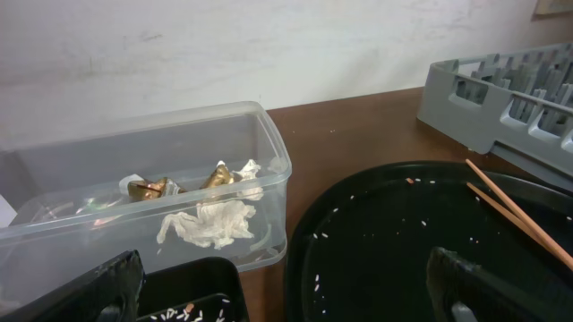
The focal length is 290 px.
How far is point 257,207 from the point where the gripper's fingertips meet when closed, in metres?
0.167

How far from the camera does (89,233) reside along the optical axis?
0.225 meters

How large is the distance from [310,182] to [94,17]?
0.443 meters

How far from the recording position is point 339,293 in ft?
0.861

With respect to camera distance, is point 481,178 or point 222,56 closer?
point 481,178

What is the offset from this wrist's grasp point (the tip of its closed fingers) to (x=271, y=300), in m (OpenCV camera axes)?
(-0.013, 0.092, 0.167)

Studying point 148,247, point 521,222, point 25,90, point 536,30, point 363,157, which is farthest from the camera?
point 536,30

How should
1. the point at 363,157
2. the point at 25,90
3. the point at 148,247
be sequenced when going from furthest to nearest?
the point at 25,90
the point at 363,157
the point at 148,247

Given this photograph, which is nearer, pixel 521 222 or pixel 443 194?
pixel 521 222

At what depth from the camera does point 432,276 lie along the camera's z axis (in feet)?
0.302

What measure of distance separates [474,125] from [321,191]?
0.893 feet

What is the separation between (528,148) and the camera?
38.4 cm

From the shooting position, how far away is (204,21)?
0.518 metres

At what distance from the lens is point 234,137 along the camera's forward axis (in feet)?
1.315

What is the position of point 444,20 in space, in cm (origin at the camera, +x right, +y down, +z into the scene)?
(35.1, -31.7, 64.3)

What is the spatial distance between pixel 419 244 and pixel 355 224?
0.069 meters

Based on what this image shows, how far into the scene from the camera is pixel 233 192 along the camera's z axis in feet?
0.777

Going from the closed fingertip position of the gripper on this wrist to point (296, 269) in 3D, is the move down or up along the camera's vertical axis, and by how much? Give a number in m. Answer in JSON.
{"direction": "down", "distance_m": 0.070}

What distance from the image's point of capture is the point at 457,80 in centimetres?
47.2

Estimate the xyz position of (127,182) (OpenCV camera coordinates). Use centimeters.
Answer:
(-20.4, 2.7, 37.0)

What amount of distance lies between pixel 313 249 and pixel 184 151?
0.220 m

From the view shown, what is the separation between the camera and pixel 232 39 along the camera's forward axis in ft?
1.789

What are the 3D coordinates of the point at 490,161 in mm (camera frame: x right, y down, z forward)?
(304, -1, 432)

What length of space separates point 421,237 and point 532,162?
0.217 m

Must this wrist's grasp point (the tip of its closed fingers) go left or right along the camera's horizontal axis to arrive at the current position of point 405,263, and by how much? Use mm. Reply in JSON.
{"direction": "right", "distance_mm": 117}

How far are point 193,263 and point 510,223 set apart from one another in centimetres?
33.8

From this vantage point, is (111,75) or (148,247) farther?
(111,75)
